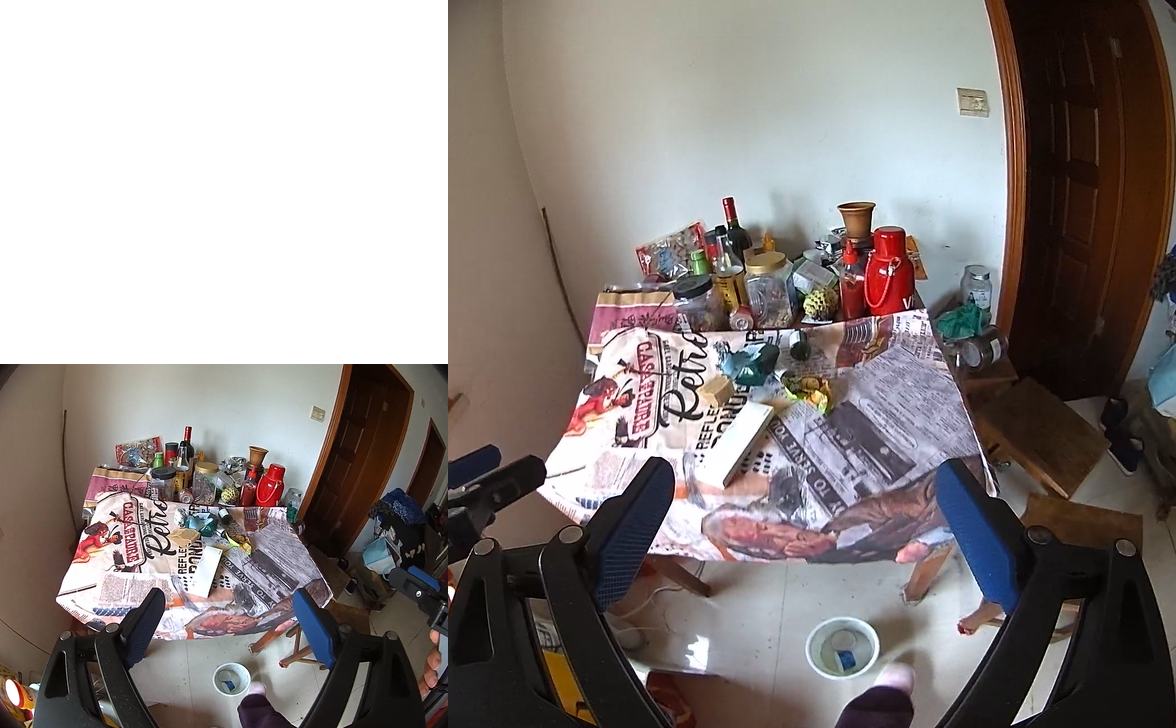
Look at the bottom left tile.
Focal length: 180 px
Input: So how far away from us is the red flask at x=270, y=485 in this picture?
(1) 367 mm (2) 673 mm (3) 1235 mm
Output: 2
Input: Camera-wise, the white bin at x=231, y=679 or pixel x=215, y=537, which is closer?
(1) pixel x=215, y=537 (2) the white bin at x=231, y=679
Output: 1
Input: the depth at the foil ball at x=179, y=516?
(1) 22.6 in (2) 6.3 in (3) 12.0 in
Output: 1
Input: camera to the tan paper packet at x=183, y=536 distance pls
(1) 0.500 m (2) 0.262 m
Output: 1
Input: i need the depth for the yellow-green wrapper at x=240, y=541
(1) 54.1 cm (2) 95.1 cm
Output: 1
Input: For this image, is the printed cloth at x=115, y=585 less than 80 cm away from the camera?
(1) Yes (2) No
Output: 1
